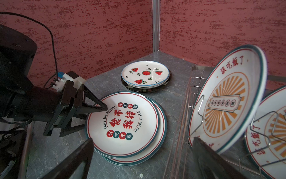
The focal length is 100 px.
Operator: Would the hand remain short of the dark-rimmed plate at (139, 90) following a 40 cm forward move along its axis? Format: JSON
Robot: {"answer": false}
